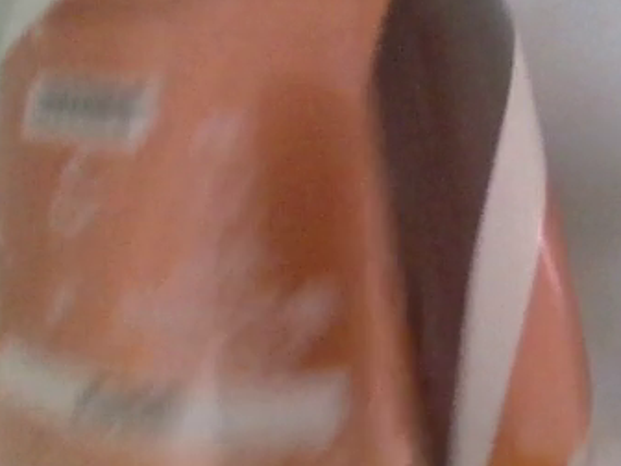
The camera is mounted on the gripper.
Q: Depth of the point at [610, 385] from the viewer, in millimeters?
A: 92mm
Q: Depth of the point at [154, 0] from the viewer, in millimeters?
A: 64mm
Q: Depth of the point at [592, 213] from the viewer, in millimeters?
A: 85mm
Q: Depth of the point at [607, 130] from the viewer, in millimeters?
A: 81mm
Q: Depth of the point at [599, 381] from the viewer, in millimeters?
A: 93mm
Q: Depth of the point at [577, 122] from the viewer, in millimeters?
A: 81mm
